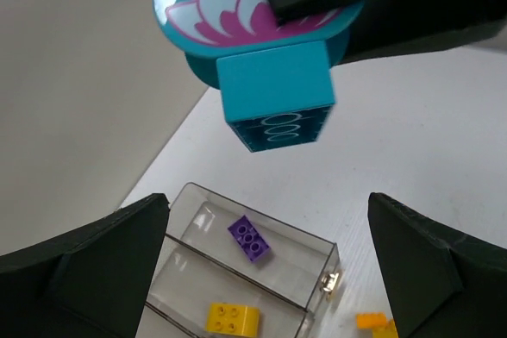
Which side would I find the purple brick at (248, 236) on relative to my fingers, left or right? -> Left.
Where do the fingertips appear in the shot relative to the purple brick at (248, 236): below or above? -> Above.
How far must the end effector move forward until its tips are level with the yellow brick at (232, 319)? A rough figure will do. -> 21 mm.
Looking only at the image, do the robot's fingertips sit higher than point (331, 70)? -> No.
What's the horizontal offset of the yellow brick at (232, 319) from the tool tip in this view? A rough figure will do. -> 46 mm left.
